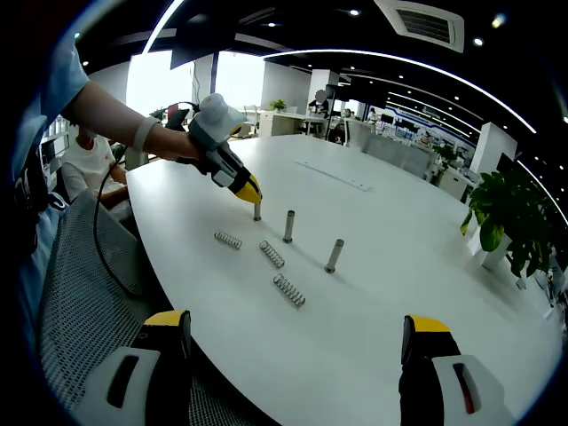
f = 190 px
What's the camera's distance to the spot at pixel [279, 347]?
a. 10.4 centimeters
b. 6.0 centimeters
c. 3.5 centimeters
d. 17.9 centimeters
d.
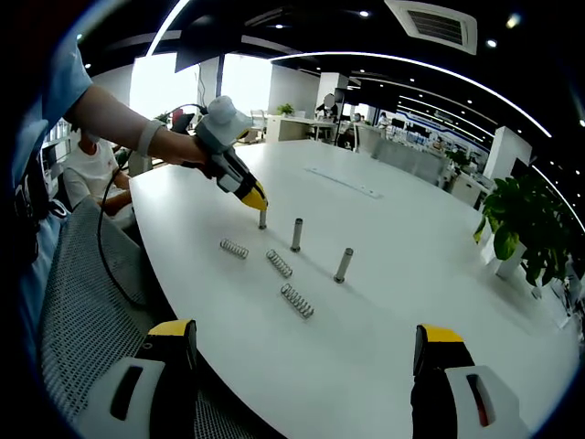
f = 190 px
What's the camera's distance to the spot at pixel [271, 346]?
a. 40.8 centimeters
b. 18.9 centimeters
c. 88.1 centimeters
b.
